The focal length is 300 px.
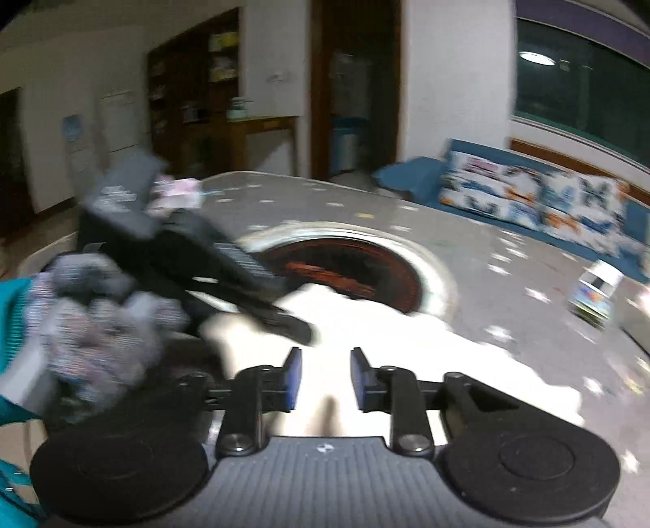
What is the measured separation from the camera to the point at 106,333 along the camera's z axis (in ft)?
0.403

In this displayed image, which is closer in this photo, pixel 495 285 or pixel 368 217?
pixel 495 285

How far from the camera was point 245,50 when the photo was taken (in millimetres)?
2334

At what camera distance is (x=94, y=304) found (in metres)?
0.121

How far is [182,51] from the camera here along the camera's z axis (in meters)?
2.737

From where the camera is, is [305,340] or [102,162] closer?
[305,340]

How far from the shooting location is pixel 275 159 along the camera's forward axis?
9.184 ft

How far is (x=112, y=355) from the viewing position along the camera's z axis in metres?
0.125

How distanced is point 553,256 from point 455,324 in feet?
1.070

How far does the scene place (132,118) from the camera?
3163 mm

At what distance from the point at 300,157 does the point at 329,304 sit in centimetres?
268.1

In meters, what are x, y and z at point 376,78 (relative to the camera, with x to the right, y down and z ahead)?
(0.676, -2.702, 3.311)

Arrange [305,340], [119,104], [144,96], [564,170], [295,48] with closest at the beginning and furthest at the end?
[305,340]
[564,170]
[295,48]
[119,104]
[144,96]

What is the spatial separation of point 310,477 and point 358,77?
4.435 metres

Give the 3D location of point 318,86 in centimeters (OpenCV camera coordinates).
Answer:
(-6.6, -169.9, 223.9)

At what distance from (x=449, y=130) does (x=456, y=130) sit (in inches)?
2.30

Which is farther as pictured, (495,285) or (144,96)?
(144,96)

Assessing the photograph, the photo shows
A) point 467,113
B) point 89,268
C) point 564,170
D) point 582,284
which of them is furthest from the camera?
point 467,113

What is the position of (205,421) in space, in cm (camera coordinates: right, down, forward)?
(-3.1, 3.6, 6.7)

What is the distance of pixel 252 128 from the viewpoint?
205.6 cm

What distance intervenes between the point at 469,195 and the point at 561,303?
1.496 m

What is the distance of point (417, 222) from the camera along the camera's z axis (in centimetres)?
51.8

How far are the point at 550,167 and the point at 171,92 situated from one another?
4.411 metres
